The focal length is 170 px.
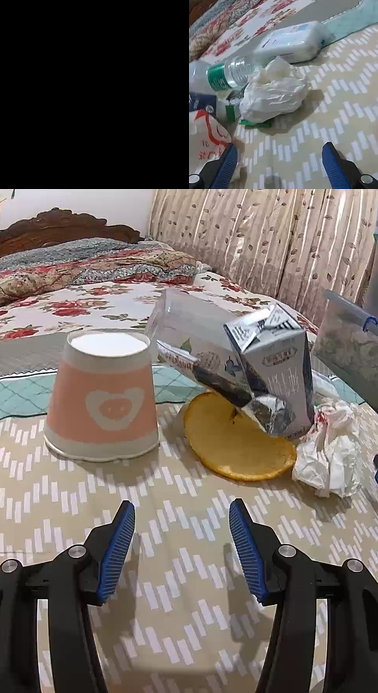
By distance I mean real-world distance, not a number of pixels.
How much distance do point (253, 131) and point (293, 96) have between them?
0.067m

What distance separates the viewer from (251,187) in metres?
0.134

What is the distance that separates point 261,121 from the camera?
0.522ft

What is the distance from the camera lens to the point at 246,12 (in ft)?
4.124

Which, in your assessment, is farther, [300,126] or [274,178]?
[300,126]

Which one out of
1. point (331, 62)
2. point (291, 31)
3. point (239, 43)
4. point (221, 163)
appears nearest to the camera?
point (221, 163)

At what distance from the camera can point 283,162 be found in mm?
136

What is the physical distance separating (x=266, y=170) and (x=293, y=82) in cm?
8.2

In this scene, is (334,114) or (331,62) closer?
(334,114)

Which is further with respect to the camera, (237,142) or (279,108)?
(237,142)

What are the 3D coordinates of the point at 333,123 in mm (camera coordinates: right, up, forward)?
(43, -25, 136)

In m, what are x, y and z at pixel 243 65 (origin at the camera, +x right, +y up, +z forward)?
(-0.050, 0.036, 0.204)

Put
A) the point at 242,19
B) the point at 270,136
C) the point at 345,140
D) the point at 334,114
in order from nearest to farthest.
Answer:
the point at 345,140
the point at 334,114
the point at 270,136
the point at 242,19

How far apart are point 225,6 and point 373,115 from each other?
1954 mm

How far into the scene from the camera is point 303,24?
0.741ft

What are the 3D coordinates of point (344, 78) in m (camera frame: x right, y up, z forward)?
(0.062, 0.017, 0.163)

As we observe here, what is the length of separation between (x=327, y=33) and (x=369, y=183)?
205 mm

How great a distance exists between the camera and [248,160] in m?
0.156

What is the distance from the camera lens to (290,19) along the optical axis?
0.383 m

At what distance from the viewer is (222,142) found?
0.520ft

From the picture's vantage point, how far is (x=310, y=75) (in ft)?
0.640

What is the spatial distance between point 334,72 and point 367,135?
3.33 inches

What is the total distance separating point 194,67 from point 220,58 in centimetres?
60.4
